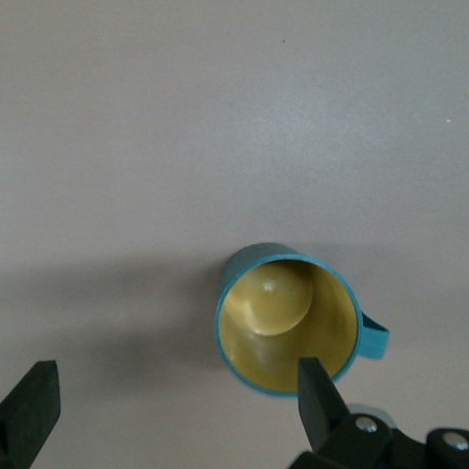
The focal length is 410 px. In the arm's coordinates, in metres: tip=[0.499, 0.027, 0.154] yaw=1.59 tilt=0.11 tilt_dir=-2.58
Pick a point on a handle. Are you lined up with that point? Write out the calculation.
Handle: pixel (374, 342)
Where the gripper would land: (200, 290)
Gap right in the image: about 0.107 m
Gap up in the image: about -0.016 m
Image right, in the arm's axes = (cos(yaw), sin(yaw)) = (cos(1.59), sin(1.59)) = (-0.019, 1.000)
Image up, in the arm's axes = (-sin(yaw), cos(yaw)) = (-1.000, -0.019)
Move = gap right * image right + gap up * image up = 0.107 * (-0.019, 1.000) + (-0.016) * (-1.000, -0.019) = (0.014, 0.107) m
Target = tip + move = (0.499, 0.027) + (0.014, 0.107) = (0.513, 0.134) m
Distance to move = sqrt(0.014^2 + 0.107^2) = 0.108 m
Lined up (within 0.02 m)? 0.108 >= 0.02, so no
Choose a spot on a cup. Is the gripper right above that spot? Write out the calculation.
Cup: pixel (288, 308)
Where the gripper would land: (200, 290)
Gap right in the image: about 0.066 m
Gap up in the image: about -0.011 m
Image right, in the arm's axes = (cos(yaw), sin(yaw)) = (cos(1.59), sin(1.59)) = (-0.019, 1.000)
Image up, in the arm's axes = (-sin(yaw), cos(yaw)) = (-1.000, -0.019)
Move = gap right * image right + gap up * image up = 0.066 * (-0.019, 1.000) + (-0.011) * (-1.000, -0.019) = (0.010, 0.066) m
Target = tip + move = (0.499, 0.027) + (0.010, 0.066) = (0.509, 0.093) m
Distance to move = sqrt(0.010^2 + 0.066^2) = 0.067 m
Lined up (within 0.02 m)? 0.067 >= 0.02, so no
